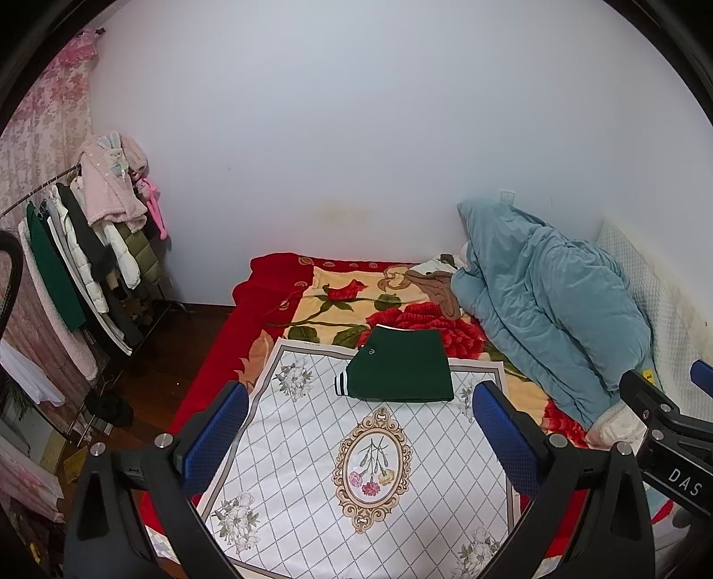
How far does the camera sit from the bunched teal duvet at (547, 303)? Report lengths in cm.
91
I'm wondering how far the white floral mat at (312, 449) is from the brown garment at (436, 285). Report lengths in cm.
99
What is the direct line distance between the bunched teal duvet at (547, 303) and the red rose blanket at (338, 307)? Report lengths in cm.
93
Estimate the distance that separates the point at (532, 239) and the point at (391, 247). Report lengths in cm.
77
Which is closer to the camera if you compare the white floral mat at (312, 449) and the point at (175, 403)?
white floral mat at (312, 449)
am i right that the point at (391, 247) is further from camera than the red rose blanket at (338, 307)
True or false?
true
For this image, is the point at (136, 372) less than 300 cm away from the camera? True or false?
true
